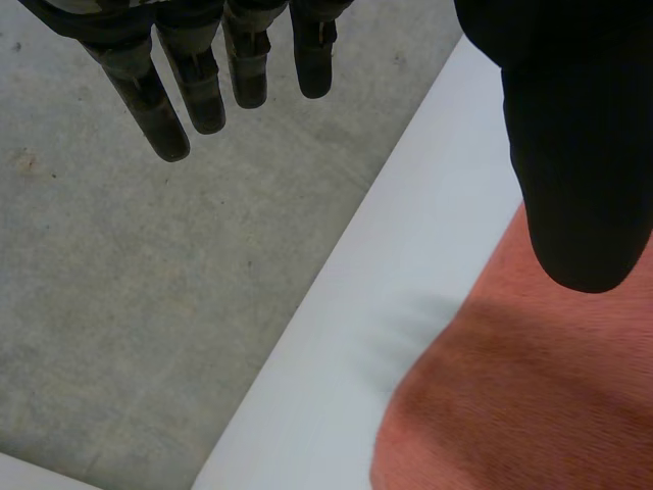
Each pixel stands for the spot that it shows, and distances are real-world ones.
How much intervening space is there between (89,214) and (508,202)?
0.508 m

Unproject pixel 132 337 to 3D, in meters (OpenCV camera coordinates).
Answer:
(-0.269, 0.123, 0.549)

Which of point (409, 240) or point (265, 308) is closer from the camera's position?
point (409, 240)

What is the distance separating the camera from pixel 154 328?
0.559 m

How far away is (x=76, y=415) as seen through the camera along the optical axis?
0.529 metres

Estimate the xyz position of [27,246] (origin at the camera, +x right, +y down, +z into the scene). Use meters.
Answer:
(-0.381, -0.002, 0.503)

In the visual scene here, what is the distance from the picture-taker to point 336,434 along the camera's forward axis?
387 mm

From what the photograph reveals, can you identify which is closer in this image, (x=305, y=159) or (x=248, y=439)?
(x=248, y=439)

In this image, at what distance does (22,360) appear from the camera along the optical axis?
0.508 metres

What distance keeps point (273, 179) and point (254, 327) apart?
227 mm

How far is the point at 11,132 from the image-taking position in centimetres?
49.3

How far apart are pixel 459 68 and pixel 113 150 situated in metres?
0.533

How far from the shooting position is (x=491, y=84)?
52.4cm

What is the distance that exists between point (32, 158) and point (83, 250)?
12.9 cm

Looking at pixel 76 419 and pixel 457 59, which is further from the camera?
pixel 457 59

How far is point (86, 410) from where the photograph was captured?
533 millimetres

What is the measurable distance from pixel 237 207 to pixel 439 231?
302 millimetres

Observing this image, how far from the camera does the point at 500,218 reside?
1.217 ft

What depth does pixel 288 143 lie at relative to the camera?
2.021ft

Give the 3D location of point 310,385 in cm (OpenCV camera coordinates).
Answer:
(-2.0, 16.2, 47.2)

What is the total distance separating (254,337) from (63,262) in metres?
0.276
